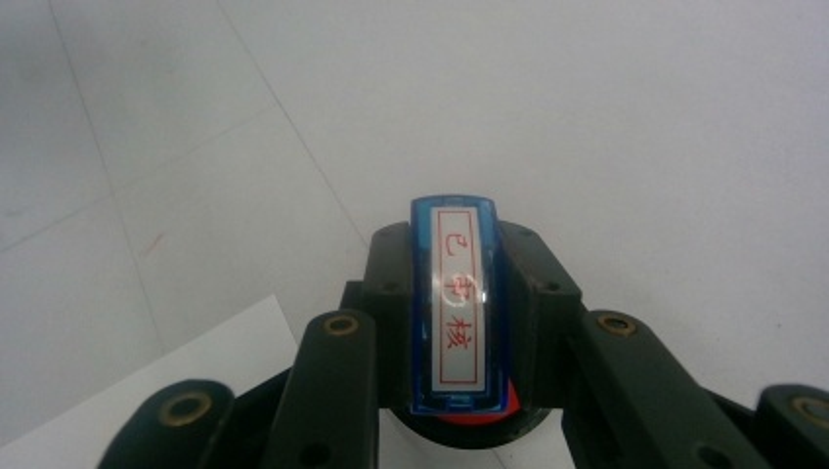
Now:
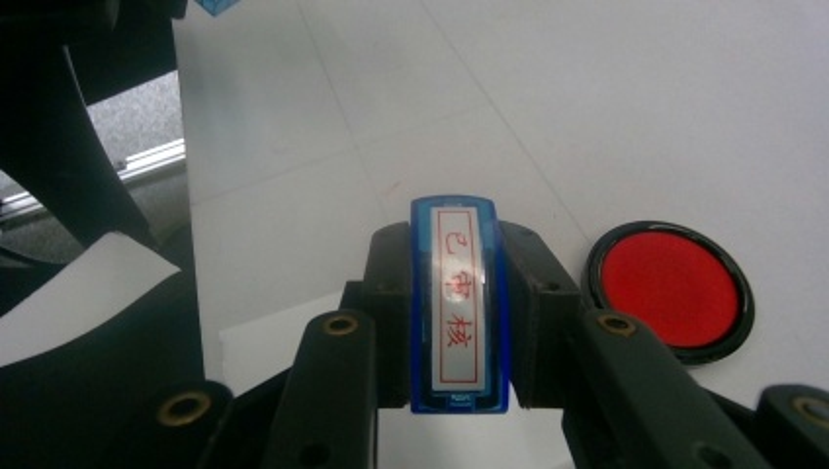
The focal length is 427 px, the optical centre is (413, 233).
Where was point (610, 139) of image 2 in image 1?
[419, 132]
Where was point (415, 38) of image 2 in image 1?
[191, 27]
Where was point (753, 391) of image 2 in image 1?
hidden
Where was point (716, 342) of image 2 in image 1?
[522, 410]
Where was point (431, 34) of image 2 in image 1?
[210, 19]
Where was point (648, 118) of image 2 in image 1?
[464, 96]
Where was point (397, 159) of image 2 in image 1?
[162, 201]
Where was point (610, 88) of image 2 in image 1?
[422, 62]
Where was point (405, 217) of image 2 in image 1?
[168, 283]
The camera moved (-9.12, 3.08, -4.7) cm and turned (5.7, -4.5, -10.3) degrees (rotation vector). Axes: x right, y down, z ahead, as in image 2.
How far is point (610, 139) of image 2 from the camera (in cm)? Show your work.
Match in image 1: (419, 132)
Lens distortion: small
Corrected for the turn = (419, 132) rotated by (-5.7, 4.5, 10.3) degrees = (466, 181)
Parallax in x = 466 − 610 = -144 px
Pixels from centre = 466 − 413 = 53 px
Depth = (focal length × move right − pixels from centre × move ahead) ÷ parallax = (427 × (-9.12) − 53 × (-4.7)) ÷ (-144) = (-3894.24 − (-249.1)) ÷ (-144) = -3645.14 ÷ (-144) = 25.3 cm
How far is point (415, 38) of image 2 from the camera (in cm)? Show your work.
Match in image 1: (191, 27)
Lens distortion: small
Corrected for the turn = (191, 27) rotated by (-5.7, 4.5, 10.3) degrees = (274, 52)
Parallax in x = 274 − 415 = -141 px
Pixels from centre = 274 − 413 = -139 px
Depth = (focal length × move right − pixels from centre × move ahead) ÷ parallax = (427 × (-9.12) − (-139) × (-4.7)) ÷ (-141) = (-3894.24 − 653.3) ÷ (-141) = -4547.54 ÷ (-141) = 32.3 cm
